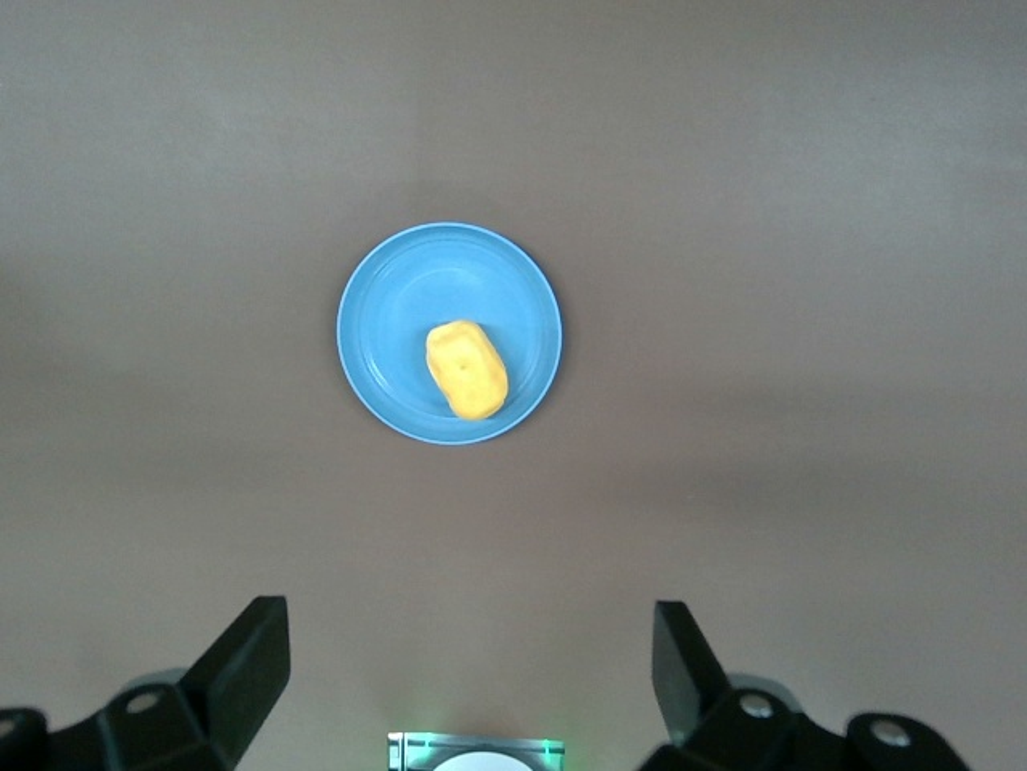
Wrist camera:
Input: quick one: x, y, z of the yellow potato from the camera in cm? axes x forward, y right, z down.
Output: (52.9, -4.4, -1.9)
